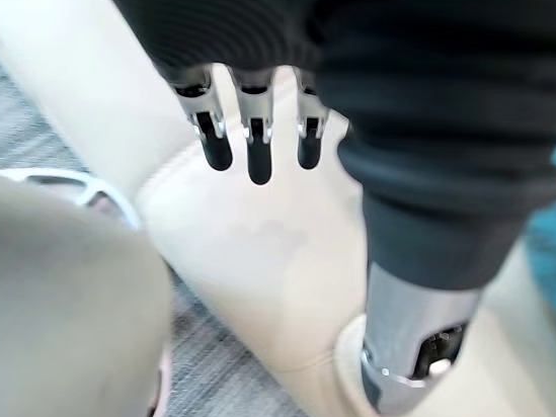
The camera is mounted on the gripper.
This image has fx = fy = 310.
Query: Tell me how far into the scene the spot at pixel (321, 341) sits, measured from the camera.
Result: 23.4 cm
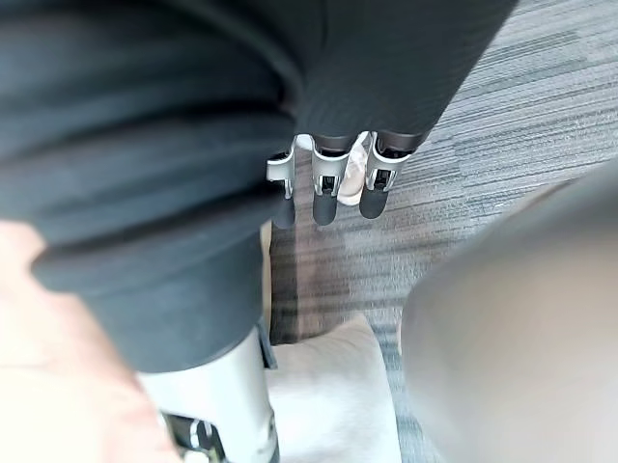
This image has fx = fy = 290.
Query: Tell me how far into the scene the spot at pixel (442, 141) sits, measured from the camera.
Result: 57.6 cm
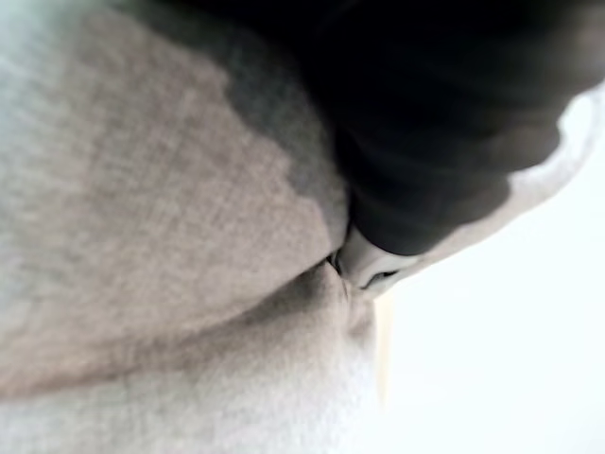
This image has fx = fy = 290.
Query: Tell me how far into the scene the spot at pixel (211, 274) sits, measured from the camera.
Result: 7.0 cm
